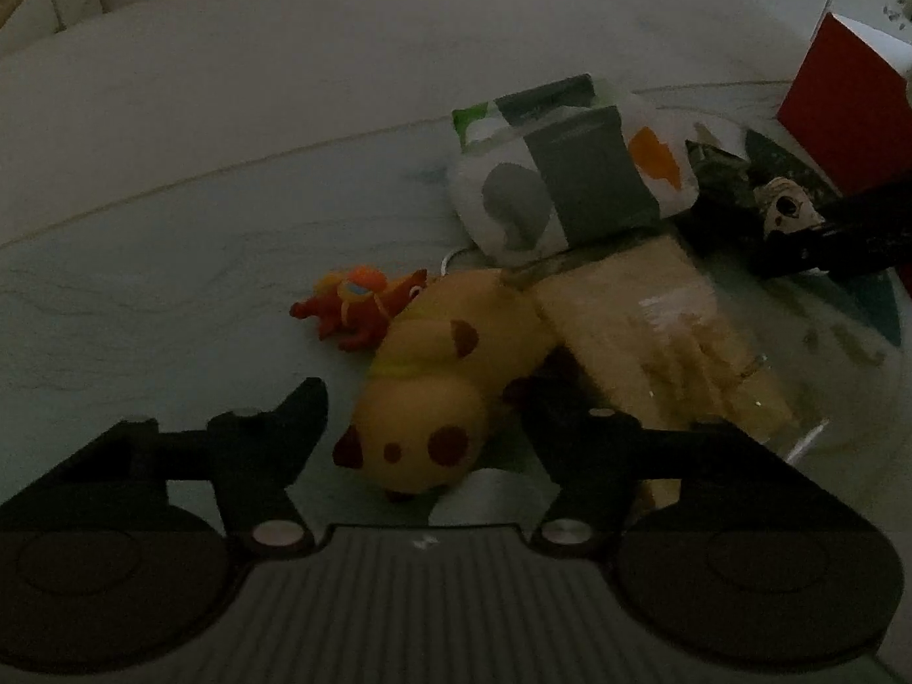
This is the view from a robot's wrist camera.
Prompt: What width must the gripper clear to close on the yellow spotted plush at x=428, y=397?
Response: 4.2cm

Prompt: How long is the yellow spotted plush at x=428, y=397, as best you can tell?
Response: 7.0cm

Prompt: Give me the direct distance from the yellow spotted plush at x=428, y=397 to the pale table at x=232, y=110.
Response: 22.9cm

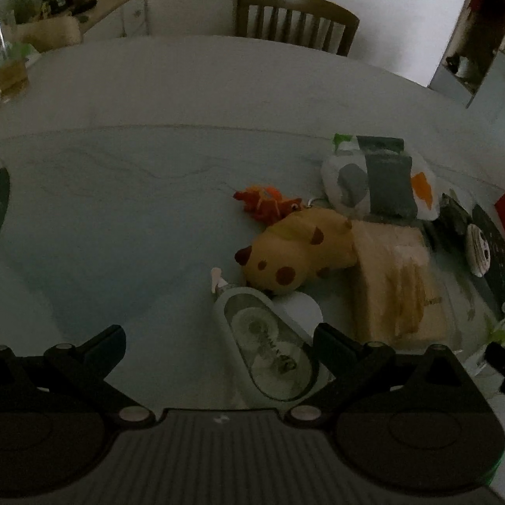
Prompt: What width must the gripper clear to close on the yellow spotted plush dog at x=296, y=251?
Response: 4.5cm

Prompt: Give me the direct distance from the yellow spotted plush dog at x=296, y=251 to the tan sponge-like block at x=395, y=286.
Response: 8.6cm

